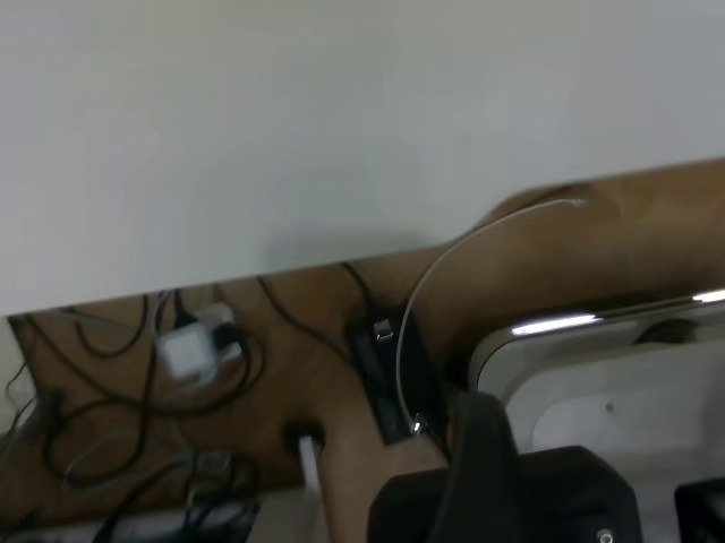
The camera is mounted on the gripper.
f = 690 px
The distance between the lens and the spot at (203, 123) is 344 mm.
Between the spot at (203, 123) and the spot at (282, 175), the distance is 46 mm.
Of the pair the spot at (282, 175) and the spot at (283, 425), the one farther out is the spot at (283, 425).
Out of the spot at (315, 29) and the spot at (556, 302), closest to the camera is the spot at (315, 29).
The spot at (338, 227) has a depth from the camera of 355 mm.
